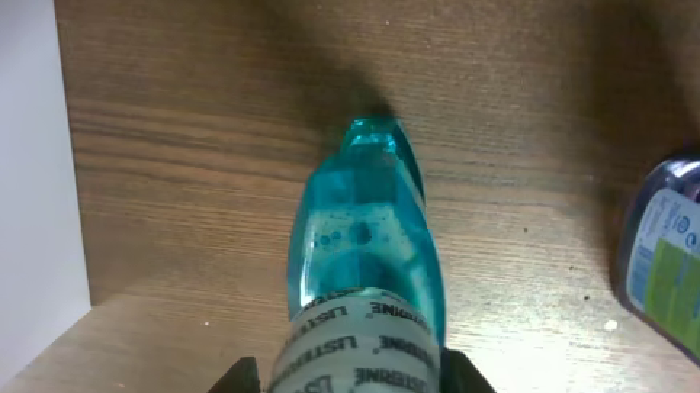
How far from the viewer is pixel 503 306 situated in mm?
252

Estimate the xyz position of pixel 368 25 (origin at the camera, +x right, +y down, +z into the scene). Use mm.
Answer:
(8, -78, 219)

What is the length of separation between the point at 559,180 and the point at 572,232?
0.03 metres

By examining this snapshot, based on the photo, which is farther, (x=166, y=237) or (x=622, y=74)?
(x=166, y=237)

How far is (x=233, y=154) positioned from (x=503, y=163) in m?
0.13

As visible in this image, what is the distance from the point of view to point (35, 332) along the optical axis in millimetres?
213

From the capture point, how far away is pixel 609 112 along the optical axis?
22.5cm

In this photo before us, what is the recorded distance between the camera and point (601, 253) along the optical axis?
24.2cm

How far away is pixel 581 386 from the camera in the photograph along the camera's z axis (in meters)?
0.26

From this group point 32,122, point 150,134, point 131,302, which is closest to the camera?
point 32,122

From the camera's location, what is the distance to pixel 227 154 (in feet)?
0.77

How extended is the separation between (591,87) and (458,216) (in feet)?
0.28

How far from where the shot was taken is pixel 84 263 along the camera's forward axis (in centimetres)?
25.4

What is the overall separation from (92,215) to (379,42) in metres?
0.17

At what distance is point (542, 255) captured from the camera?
9.60 inches

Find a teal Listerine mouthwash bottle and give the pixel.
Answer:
[360, 270]

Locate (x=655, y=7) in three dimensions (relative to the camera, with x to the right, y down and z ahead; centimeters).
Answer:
(13.4, -8.3, 21.4)

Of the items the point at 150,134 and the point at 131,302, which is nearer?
the point at 150,134
